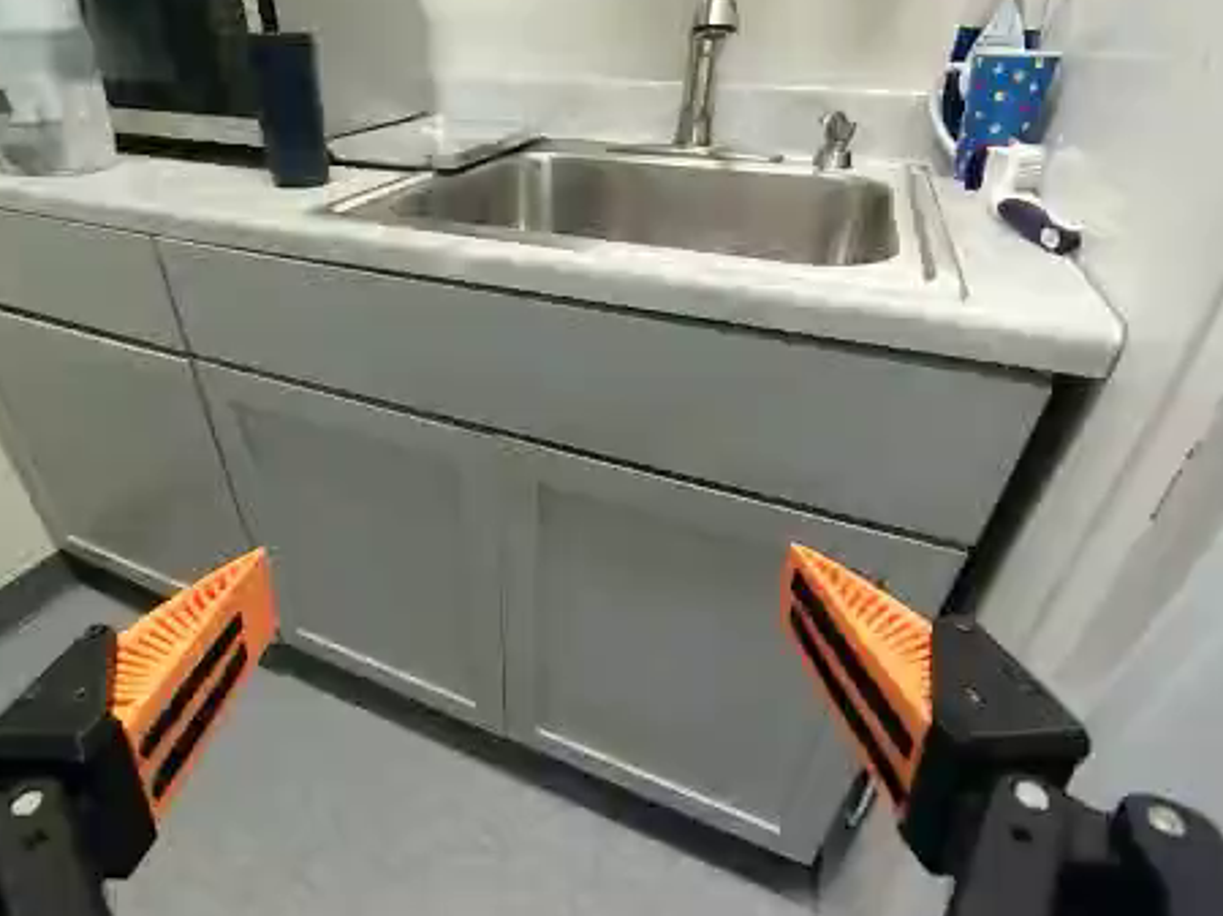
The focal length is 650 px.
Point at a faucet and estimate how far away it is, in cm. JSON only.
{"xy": [707, 69], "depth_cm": 87.9}
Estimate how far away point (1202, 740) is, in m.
0.371
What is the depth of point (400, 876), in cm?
89.0
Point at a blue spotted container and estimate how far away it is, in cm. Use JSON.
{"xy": [1006, 110], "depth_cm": 74.9}
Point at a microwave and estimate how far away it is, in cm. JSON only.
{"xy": [349, 1], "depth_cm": 91.8}
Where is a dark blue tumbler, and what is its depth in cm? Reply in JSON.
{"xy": [286, 110], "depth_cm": 76.7}
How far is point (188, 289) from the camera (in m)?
0.794
